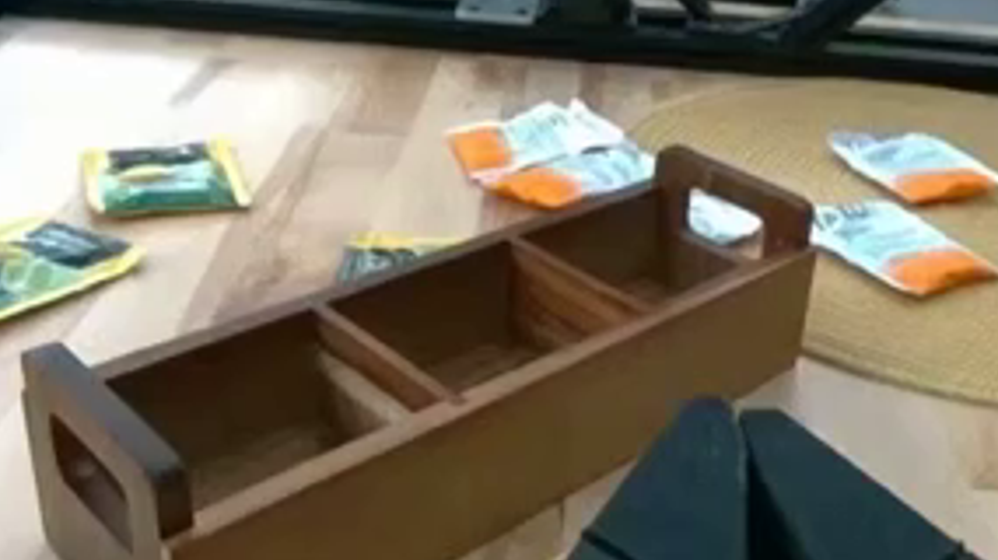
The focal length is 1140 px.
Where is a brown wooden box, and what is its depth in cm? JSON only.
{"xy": [470, 418], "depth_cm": 29.6}
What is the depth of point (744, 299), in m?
0.38
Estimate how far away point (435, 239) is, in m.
0.48
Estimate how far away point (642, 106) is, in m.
0.66
